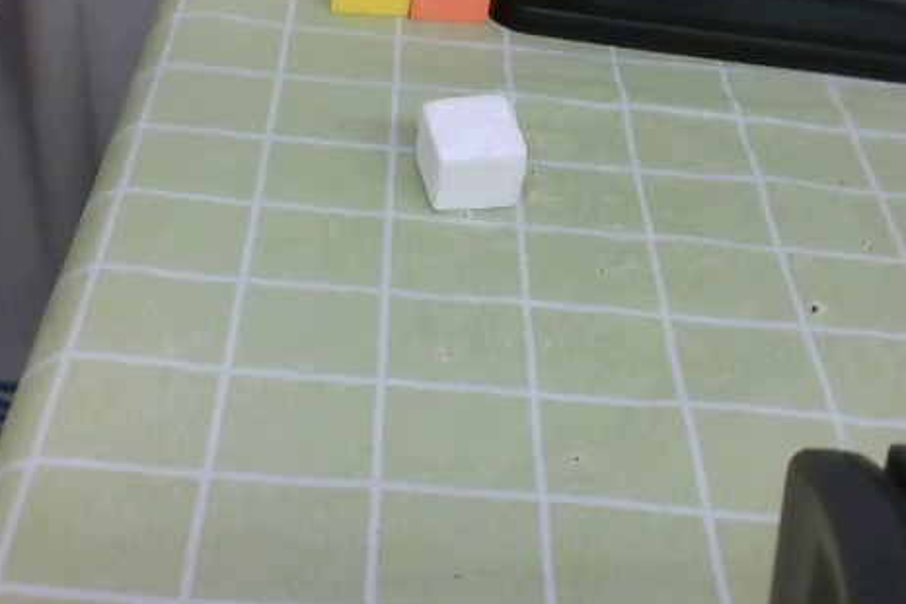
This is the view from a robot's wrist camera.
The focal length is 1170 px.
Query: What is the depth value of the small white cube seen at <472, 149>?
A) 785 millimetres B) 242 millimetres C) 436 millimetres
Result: C)
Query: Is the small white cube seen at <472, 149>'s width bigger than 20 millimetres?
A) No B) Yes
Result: B)
